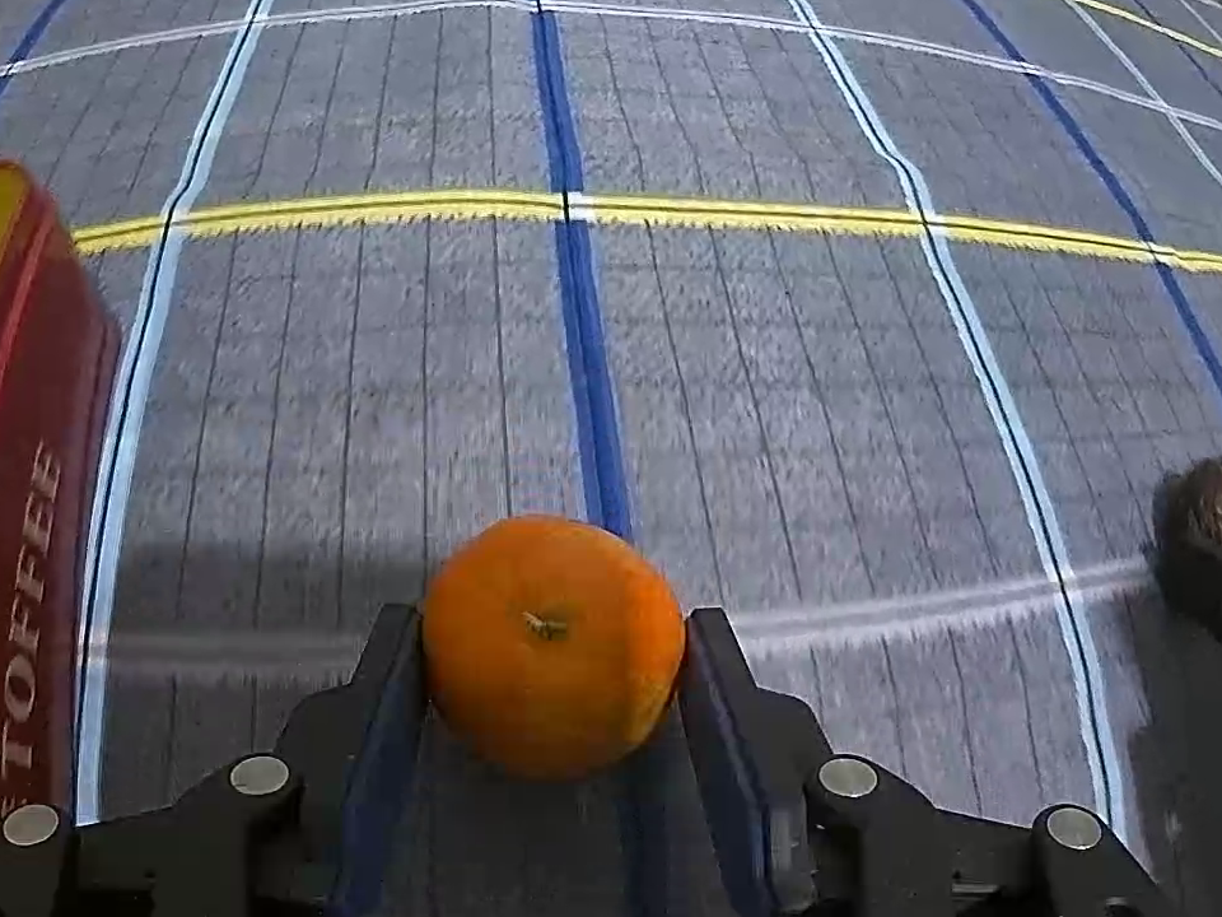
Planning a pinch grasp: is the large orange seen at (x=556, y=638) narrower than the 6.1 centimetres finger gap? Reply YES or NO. YES
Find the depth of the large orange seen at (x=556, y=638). 9.9 centimetres
